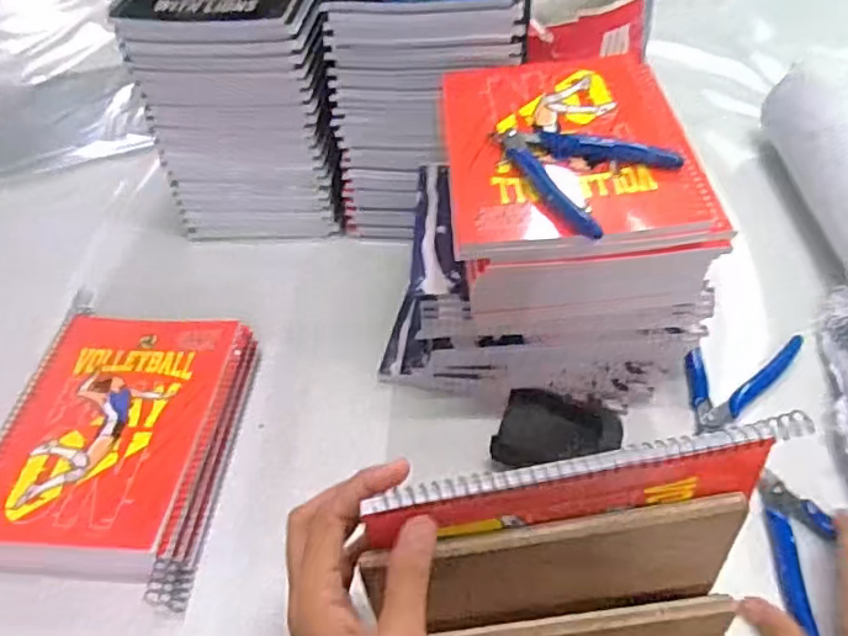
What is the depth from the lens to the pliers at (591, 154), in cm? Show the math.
Edges: (491, 134), (683, 165)
Real span across the line of sight ≈ 12.6 cm
Span in the image = √((683 − 491)² + (165 − 134)²) = 194 px
Focal length ≈ 690 px
Distance from the camera = focal length × real span ÷ span in the image = 690 × 12.6 ÷ 194 = 44.8 cm
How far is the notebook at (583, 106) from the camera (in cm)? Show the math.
Edges: (451, 218), (728, 218)
Real span across the line of sight ≈ 19.1 cm
Span in the image = 728 − 451 = 277 px
Distance from the camera = focal length × real span ÷ span in the image = 690 × 19.1 ÷ 277 = 47.6 cm
